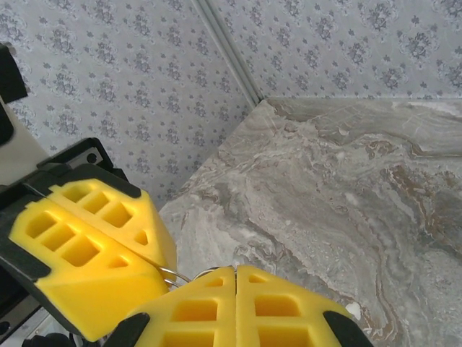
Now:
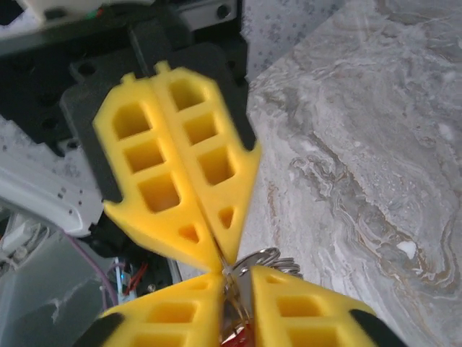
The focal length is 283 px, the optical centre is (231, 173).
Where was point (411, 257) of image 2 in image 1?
[358, 318]
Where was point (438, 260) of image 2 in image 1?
[380, 314]
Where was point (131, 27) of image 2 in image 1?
moved
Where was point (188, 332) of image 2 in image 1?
on the gripper
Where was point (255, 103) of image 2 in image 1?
[192, 201]
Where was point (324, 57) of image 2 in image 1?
[244, 153]
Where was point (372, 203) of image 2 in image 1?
[313, 274]
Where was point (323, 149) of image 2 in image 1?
[261, 232]
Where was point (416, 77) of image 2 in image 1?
[318, 159]
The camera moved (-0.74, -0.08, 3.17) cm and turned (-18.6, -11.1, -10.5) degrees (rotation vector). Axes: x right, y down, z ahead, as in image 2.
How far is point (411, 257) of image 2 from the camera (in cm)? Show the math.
Match in image 1: (358, 318)
Lens distortion: small
With the camera's turn undone = (358, 318) rotated by (18.6, 11.1, 10.5) degrees = (389, 248)
Parallax in x = 389 - 411 = -22 px
Pixels from centre = 389 - 231 = 158 px
Depth = (focal length * move right - pixels from centre * move ahead) / parallax = (283 * (-0.74) - 158 * 3.17) / (-22) = (-209.42 - 500.86) / (-22) = -710.28 / (-22) = 32.3 cm
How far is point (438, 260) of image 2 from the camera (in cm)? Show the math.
Match in image 1: (380, 314)
Lens distortion: small
With the camera's turn undone = (380, 314) rotated by (18.6, 11.1, 10.5) degrees = (413, 250)
Parallax in x = 413 - 438 = -25 px
Pixels from centre = 413 - 231 = 182 px
Depth = (focal length * move right - pixels from centre * move ahead) / parallax = (283 * (-0.74) - 182 * 3.17) / (-25) = (-209.42 - 576.94) / (-25) = -786.36 / (-25) = 31.5 cm
